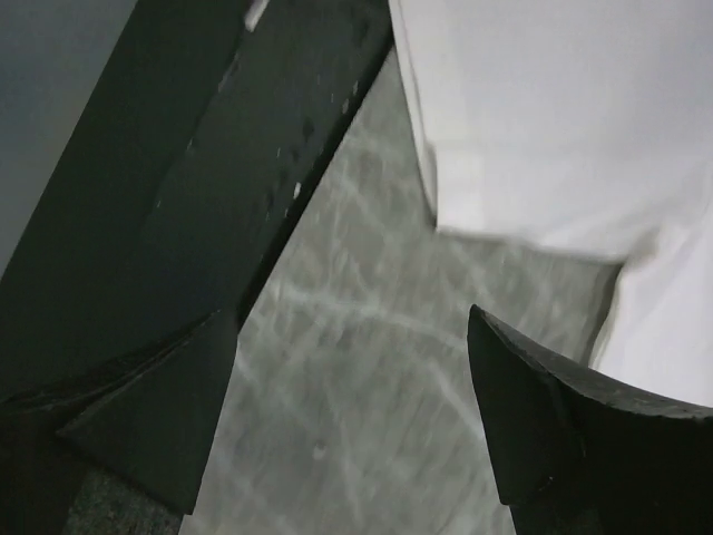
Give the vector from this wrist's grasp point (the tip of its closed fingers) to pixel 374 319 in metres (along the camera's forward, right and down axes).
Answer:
(0.099, 0.011, 0.012)

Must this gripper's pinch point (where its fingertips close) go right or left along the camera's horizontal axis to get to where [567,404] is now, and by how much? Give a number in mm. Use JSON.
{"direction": "right", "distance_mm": 40}

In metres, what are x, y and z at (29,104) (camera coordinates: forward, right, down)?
(0.224, -0.174, -0.083)

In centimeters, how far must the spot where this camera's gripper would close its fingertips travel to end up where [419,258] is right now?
10.6

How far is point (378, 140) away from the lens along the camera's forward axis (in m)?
0.239

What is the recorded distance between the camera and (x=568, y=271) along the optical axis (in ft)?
0.827

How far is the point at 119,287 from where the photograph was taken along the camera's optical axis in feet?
0.767

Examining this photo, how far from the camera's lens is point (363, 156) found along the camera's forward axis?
239mm

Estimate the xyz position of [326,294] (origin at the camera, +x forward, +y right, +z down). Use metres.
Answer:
(0.245, -0.021, 0.017)

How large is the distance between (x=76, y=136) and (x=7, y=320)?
105 millimetres

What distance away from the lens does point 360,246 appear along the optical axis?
0.800ft

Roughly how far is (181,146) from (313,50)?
8.6 cm

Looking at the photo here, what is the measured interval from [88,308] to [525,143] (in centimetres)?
25.4

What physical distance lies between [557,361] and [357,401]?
0.173m

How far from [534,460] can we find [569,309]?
0.186 m

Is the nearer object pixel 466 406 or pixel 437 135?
pixel 437 135

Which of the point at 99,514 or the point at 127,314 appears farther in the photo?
the point at 127,314

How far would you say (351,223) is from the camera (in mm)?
242

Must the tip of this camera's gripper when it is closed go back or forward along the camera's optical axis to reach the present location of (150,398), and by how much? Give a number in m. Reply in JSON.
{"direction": "back", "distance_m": 0.058}

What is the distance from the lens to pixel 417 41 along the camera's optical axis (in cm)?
23.0

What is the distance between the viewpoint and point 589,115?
242 millimetres

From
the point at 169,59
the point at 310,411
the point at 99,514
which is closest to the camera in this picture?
the point at 99,514

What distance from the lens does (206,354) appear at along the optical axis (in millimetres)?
122

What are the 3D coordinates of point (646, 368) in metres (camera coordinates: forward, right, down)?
(0.260, 0.168, 0.062)

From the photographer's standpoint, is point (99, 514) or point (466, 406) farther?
point (466, 406)

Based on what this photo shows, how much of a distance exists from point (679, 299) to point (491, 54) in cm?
18.0

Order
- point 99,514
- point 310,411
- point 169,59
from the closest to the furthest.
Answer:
point 99,514 < point 169,59 < point 310,411
